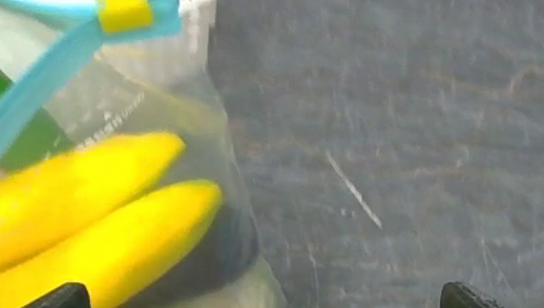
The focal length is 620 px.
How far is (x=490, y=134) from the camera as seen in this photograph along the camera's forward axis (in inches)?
19.32

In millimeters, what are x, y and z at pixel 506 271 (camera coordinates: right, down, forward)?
(164, 82, 424)

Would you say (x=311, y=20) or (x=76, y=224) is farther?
(x=311, y=20)

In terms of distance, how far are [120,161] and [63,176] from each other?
0.077 ft

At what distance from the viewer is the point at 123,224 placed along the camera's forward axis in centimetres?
24.0

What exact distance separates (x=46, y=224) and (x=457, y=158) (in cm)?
33.2

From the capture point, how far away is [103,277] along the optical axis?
0.750 feet

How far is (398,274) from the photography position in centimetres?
41.5

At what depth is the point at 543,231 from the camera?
17.54 inches

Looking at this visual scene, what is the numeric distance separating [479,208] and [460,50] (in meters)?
0.15

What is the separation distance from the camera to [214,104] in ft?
1.55

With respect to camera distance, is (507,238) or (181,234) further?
(507,238)

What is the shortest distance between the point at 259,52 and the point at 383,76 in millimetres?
103

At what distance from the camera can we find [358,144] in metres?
0.47

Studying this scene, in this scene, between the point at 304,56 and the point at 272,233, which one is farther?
the point at 304,56

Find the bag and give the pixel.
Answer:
(212,265)

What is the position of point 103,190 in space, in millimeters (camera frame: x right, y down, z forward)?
(-67, 15, 246)

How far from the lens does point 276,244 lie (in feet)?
1.37
